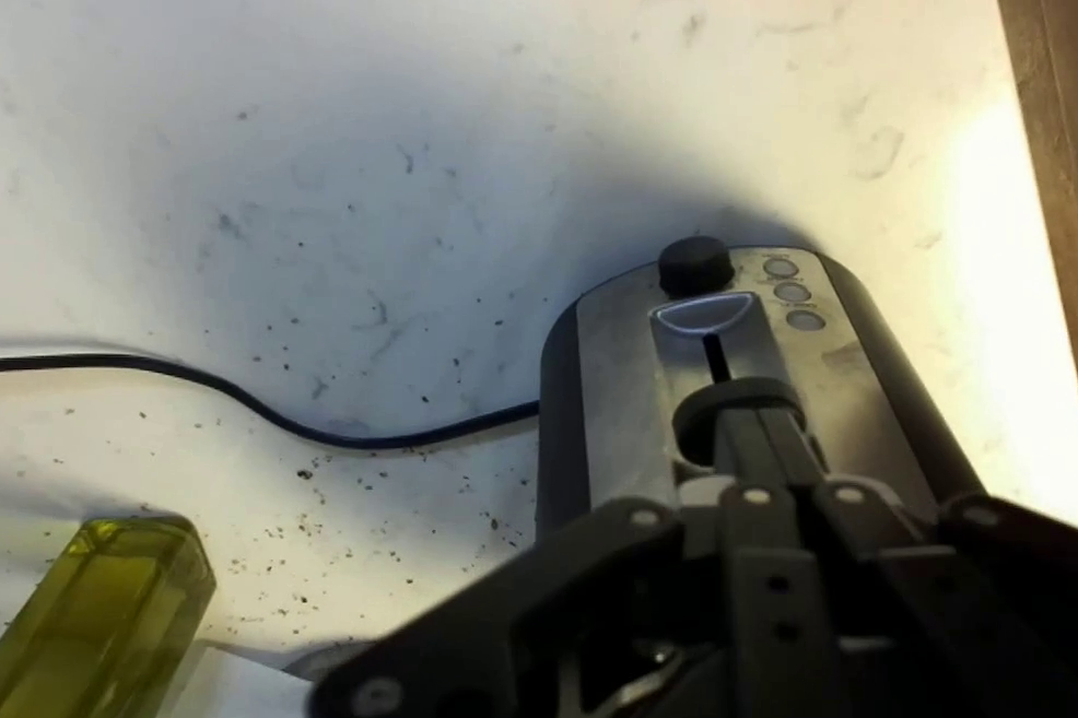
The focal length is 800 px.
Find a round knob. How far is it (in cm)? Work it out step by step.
Position in the image: (696, 267)
Opposite edges: (658, 272), (730, 260)
Apparent size = sqrt((730 - 658)^2 + (272 - 260)^2) = 73 px
Actual size: about 2.8 cm
Distance = focal length * actual size / apparent size = 800 * 2.8 / 73 = 30.7 cm
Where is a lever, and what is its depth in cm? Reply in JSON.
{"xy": [691, 423], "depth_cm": 22.2}
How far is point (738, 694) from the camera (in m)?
0.078
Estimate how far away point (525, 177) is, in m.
0.329
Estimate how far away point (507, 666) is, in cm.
9.2
